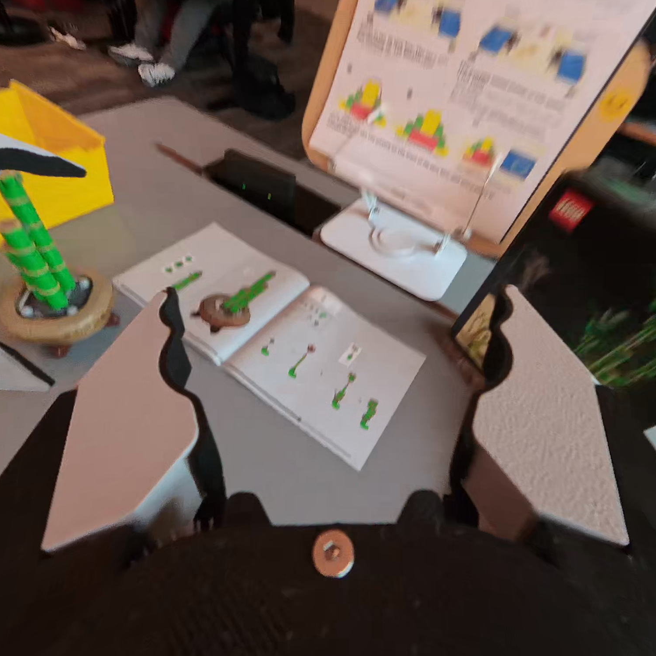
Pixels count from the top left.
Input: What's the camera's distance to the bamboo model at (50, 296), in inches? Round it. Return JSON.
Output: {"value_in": 14}
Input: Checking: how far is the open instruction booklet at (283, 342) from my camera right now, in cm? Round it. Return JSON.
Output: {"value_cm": 44}
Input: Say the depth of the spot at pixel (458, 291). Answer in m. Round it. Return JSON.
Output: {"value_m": 0.56}
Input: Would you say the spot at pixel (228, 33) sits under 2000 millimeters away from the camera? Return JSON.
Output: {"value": false}
